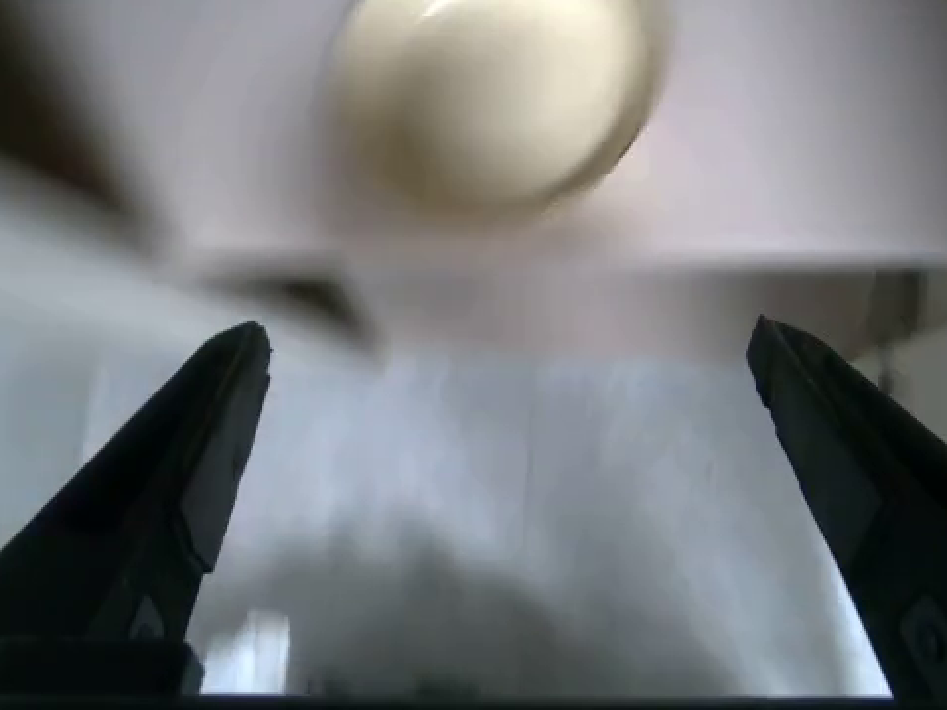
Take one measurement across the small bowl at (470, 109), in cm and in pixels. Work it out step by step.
Actual size ≈ 14.3 cm
Edges: (340, 109), (650, 109)
Apparent size = 650 − 340 = 310 px
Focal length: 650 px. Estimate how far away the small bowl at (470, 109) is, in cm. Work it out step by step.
Depth = focal length × actual size / apparent size = 650 × 14.3 / 310 = 30.0 cm
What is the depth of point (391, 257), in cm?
29.5
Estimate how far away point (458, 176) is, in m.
0.292
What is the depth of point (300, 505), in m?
0.728
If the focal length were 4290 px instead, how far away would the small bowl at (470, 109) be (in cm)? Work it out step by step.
Depth = focal length × actual size / apparent size = 4290 × 14.3 / 310 = 197.9 cm
